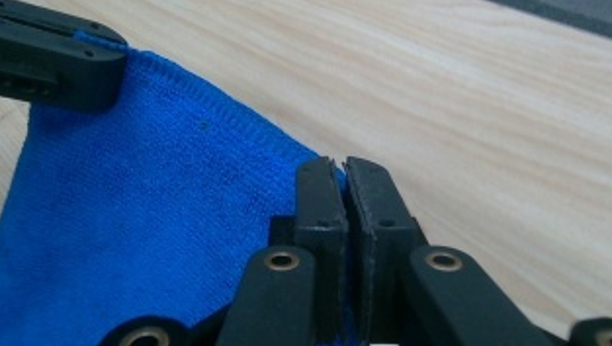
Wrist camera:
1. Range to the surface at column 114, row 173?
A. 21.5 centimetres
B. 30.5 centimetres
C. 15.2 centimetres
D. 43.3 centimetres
C
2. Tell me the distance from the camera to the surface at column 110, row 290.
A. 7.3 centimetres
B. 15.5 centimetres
B
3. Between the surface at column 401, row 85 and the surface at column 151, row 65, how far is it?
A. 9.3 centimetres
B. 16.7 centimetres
B
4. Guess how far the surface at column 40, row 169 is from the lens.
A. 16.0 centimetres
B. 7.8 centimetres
A
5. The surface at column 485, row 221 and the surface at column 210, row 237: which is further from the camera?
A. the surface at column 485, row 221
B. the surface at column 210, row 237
A
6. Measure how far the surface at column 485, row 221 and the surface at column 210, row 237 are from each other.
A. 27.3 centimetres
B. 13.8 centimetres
B
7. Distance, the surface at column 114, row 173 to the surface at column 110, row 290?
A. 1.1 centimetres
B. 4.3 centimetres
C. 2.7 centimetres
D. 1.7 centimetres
B
